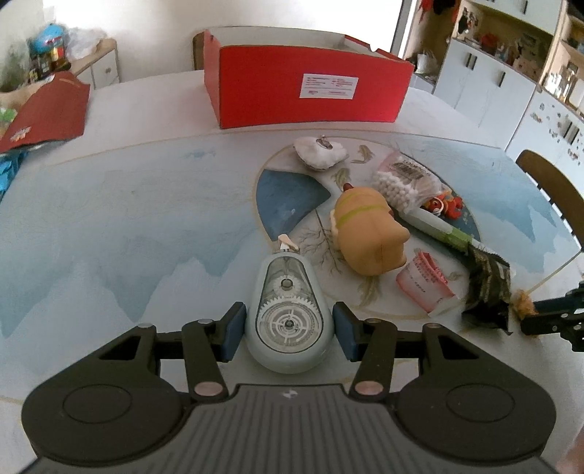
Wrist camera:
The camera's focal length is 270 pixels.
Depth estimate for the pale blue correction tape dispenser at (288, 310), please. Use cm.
13.6
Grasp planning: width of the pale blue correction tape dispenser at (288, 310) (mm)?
44
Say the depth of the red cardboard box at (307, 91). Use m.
0.305
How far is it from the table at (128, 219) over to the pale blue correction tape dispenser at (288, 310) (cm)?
16.6
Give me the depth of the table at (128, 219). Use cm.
20.8
